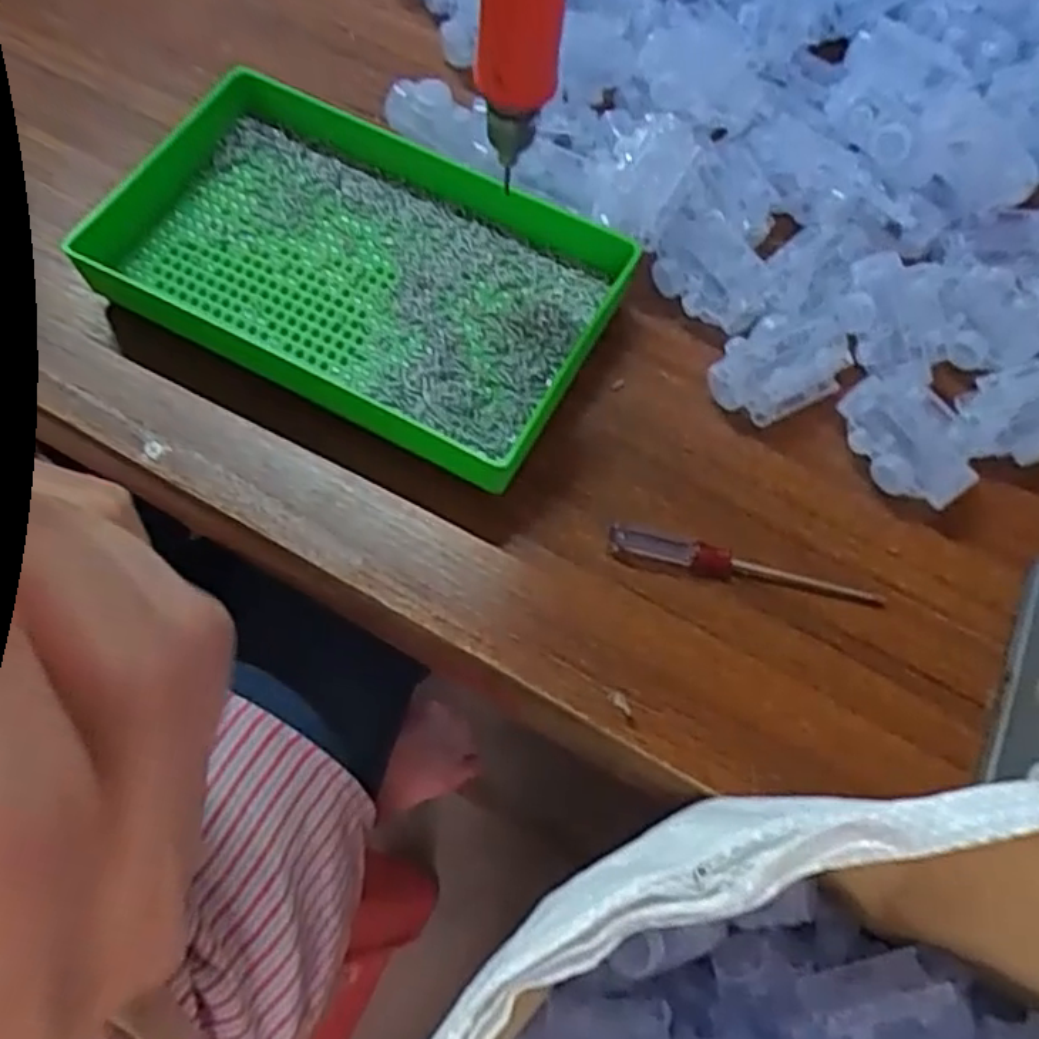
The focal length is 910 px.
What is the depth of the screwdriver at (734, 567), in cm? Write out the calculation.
Edge pixels: (609, 539), (884, 601)
Actual span across the line of sight ≈ 13.0 cm
Apparent span = √((884 - 609)² + (601 - 539)²) = 282 px
Distance from the camera = focal length · actual span / apparent span = 910 · 13.0 / 282 = 42.0 cm
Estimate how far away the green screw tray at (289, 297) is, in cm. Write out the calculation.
Edge pixels: (147, 156), (579, 373)
Actual span across the line of sight ≈ 25.0 cm
Apparent span = √((579 - 147)² + (373 - 156)²) = 483 px
Distance from the camera = focal length · actual span / apparent span = 910 · 25.0 / 483 = 47.1 cm
